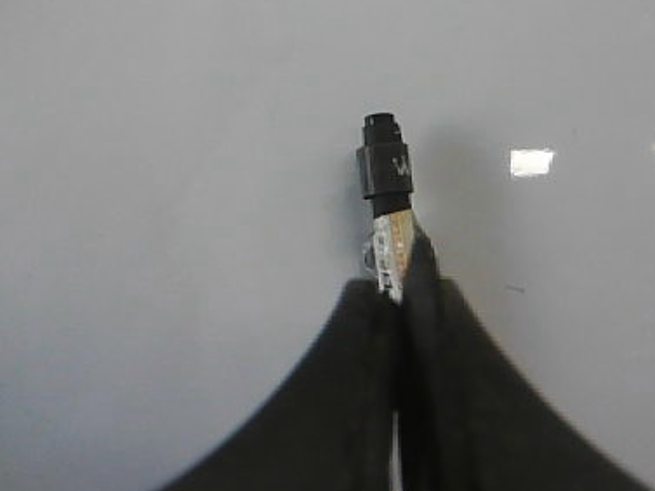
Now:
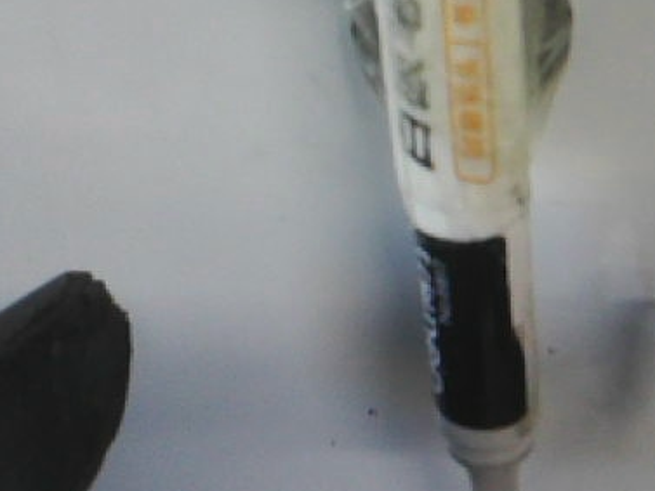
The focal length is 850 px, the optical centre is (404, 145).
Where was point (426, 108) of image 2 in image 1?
moved
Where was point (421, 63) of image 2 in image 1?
moved
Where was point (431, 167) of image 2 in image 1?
moved
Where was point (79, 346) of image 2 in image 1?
on the gripper
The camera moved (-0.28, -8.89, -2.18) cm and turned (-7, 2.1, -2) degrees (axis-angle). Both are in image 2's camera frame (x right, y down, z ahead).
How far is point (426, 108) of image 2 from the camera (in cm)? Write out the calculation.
Same point in image 1: it moved, so can't triangulate
Depth by eye ≈ 8.3 cm
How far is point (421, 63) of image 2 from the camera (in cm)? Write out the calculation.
Same point in image 1: it moved, so can't triangulate
Depth by eye ≈ 8.0 cm
